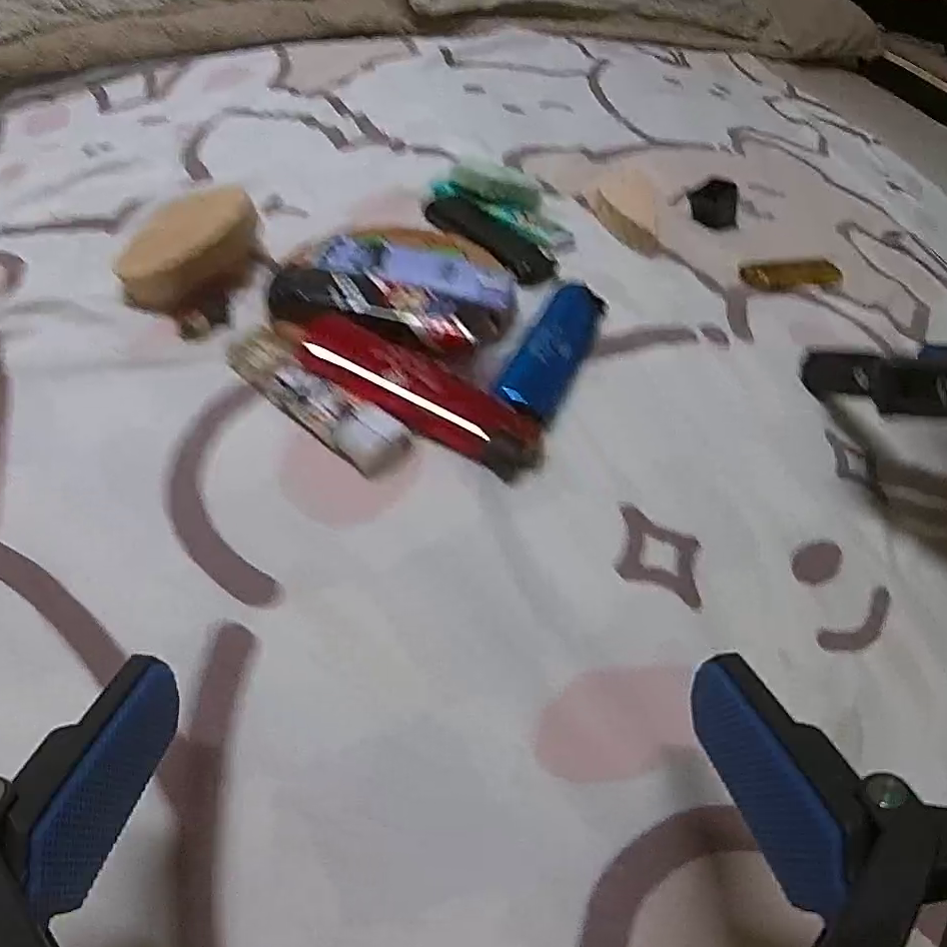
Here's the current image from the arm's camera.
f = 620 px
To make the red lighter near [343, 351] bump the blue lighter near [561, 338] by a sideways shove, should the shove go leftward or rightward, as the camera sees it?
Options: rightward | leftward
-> rightward
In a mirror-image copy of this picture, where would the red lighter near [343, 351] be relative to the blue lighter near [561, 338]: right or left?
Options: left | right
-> right
